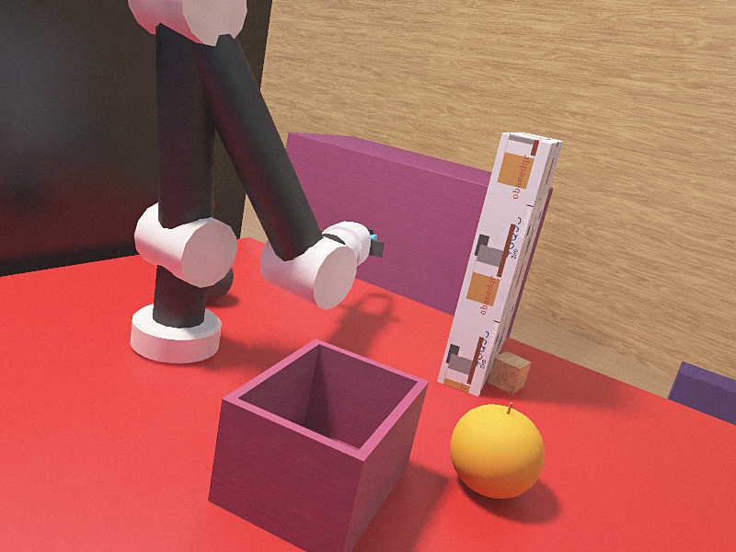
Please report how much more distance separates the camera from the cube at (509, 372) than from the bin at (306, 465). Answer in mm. 312 millimetres
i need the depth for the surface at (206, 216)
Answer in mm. 595 millimetres
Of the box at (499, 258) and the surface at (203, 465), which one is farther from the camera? The box at (499, 258)
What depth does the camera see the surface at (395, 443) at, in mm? 450 millimetres
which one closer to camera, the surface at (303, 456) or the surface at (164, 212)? The surface at (303, 456)
